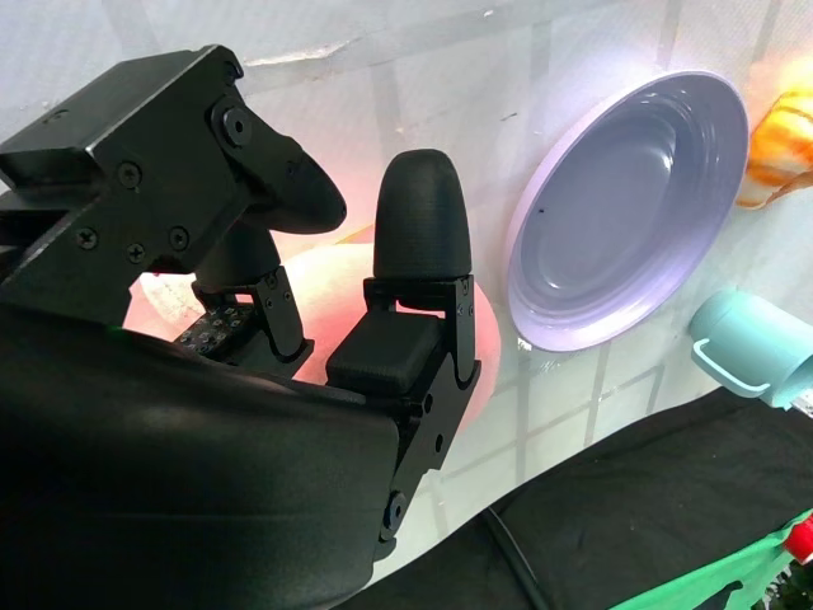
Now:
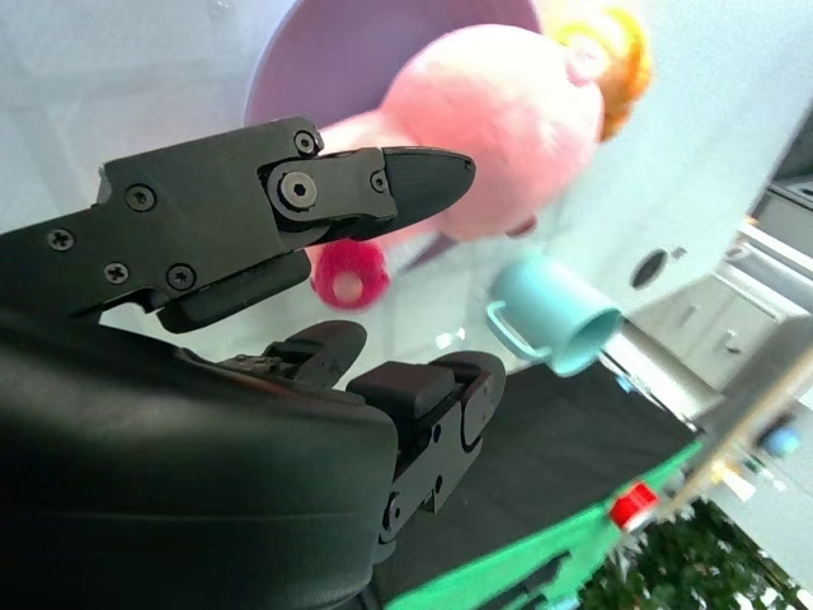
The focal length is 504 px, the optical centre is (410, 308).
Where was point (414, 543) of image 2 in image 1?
[589, 570]
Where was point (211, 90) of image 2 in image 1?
[512, 196]
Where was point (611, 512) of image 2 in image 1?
[786, 541]
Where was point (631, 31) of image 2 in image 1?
out of view
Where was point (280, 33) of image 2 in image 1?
[569, 145]
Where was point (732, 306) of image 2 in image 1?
out of view
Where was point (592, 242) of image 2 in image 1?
[781, 271]
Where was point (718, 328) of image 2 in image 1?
out of view
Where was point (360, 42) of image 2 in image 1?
[622, 139]
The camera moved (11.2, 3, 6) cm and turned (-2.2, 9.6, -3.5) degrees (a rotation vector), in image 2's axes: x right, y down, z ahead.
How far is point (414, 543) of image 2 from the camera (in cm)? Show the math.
Same point in image 1: (589, 570)
Lens distortion: small
Corrected for the turn = (589, 570) rotated by (2.2, -9.6, 3.5) degrees = (482, 543)
Disparity in x = 482 - 414 = 68 px
Pixels from centre = 482 - 410 = 72 px
Depth = (focal length × move right - pixels from centre × move ahead) / disparity = (504 × 11.2 - 72 × 6) / 68 = (5644.8 - 432) / 68 = 5212.8 / 68 = 76.7 cm
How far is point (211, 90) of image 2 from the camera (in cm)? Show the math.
Same point in image 1: (512, 196)
Lens distortion: small
Corrected for the turn = (512, 196) rotated by (2.2, -9.6, 3.5) degrees = (434, 182)
Disparity in x = 434 - 211 = 223 px
Pixels from centre = 434 - 410 = 24 px
Depth = (focal length × move right - pixels from centre × move ahead) / disparity = (504 × 11.2 - 24 × 6) / 223 = (5644.8 - 144) / 223 = 5500.8 / 223 = 24.7 cm
